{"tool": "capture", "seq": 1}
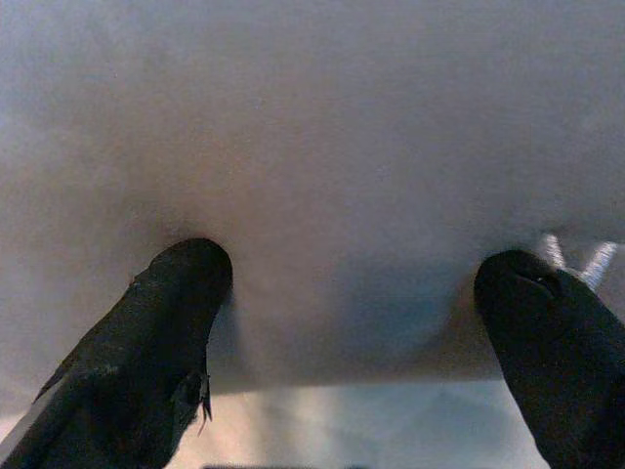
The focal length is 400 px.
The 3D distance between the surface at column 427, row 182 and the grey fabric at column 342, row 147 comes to 2.0 cm.
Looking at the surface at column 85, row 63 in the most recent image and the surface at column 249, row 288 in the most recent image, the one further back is the surface at column 249, row 288 in the most recent image.
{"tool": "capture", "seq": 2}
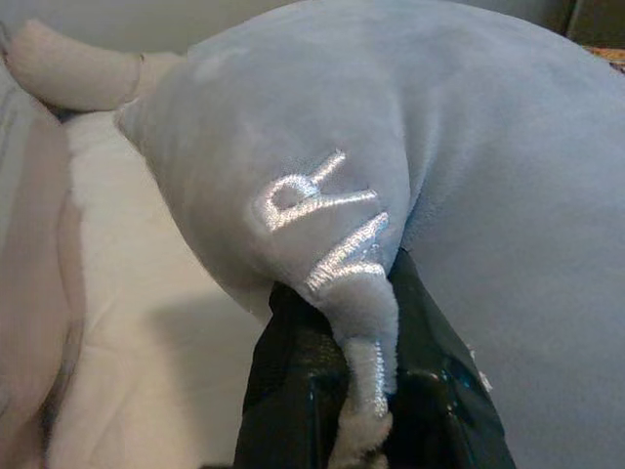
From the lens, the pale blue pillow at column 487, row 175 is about 10.9 cm away.
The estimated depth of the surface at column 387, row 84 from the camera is 11.2 cm.
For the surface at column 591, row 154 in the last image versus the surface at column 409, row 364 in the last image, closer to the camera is the surface at column 409, row 364 in the last image.
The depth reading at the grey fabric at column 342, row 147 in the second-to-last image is 8.3 cm.
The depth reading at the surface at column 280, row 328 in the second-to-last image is 10.3 cm.
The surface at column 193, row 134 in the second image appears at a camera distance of 12.2 cm.
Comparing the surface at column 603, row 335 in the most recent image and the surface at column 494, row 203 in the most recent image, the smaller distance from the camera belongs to the surface at column 603, row 335 in the most recent image.
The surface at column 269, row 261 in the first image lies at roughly 9.5 cm from the camera.
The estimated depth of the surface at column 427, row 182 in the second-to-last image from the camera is 8.6 cm.
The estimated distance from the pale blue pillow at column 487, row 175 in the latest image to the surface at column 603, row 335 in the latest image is 4.7 cm.
